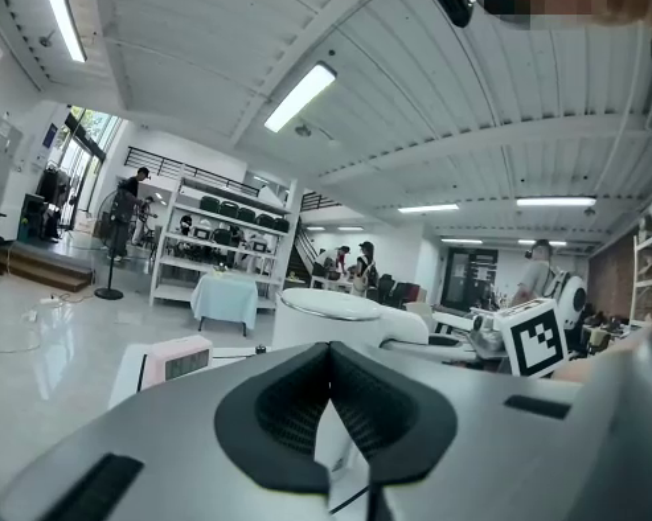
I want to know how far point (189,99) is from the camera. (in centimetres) About 189.9 cm.
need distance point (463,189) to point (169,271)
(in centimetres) About 561.5 cm.
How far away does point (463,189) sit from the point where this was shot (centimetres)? About 298.9 cm.
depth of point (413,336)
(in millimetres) About 212 mm.
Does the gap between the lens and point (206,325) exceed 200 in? No.
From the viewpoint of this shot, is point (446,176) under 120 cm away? No.
